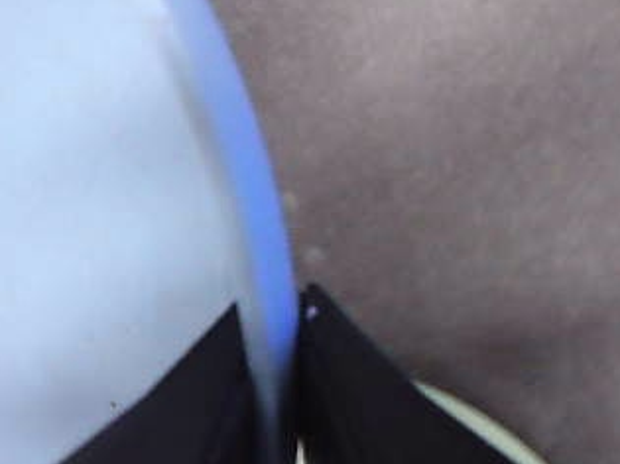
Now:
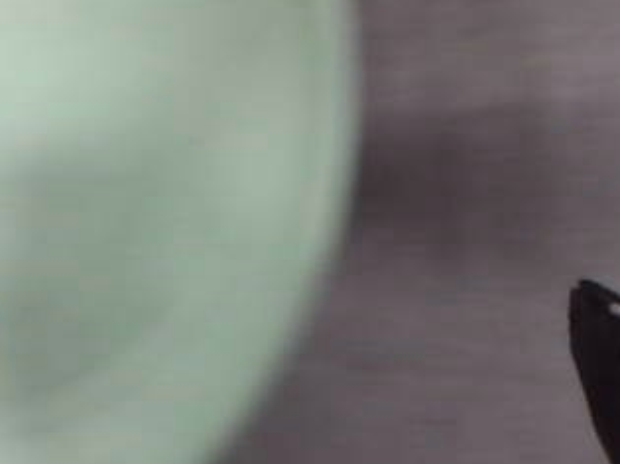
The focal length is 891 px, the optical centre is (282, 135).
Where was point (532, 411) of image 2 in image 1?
out of view
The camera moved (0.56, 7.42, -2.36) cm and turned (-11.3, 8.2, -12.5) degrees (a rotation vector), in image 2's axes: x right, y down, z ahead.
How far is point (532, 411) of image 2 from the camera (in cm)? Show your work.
In image 1: out of view, so can't triangulate
Depth by eye ≈ 32.1 cm
